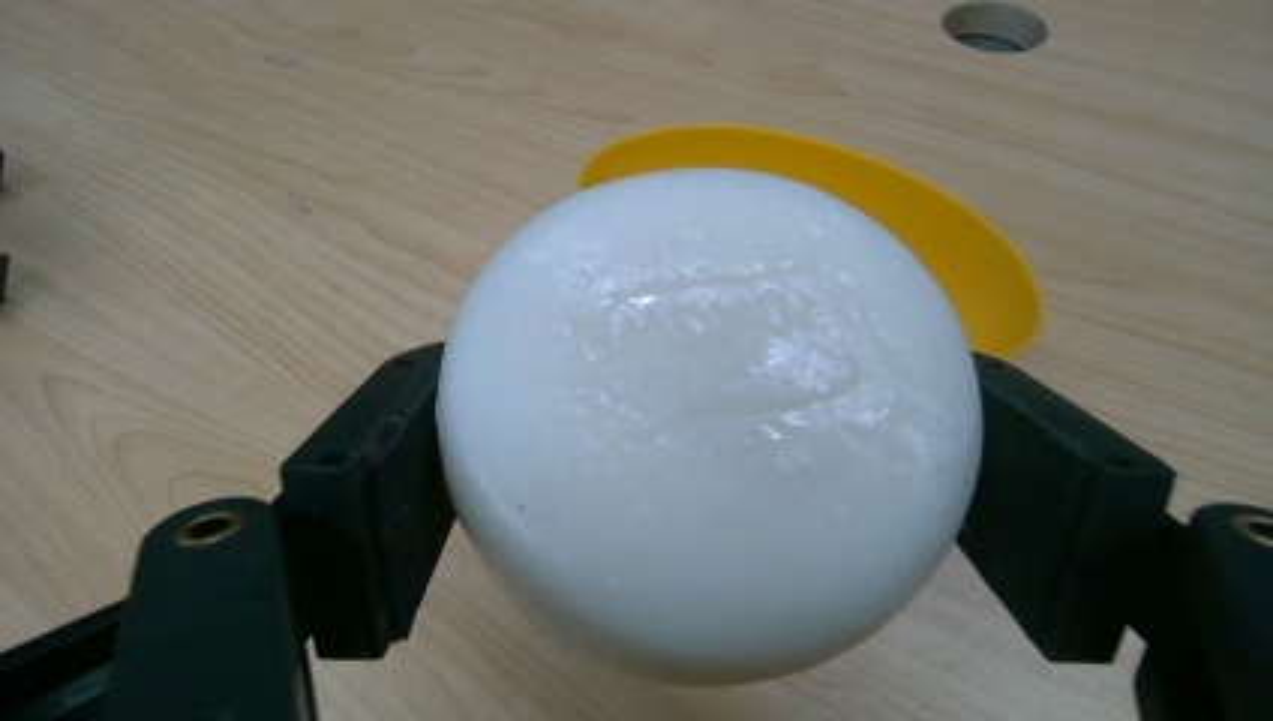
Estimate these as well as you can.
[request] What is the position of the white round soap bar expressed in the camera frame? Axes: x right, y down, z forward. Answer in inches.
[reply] (0.3, 0.2, 2.8)
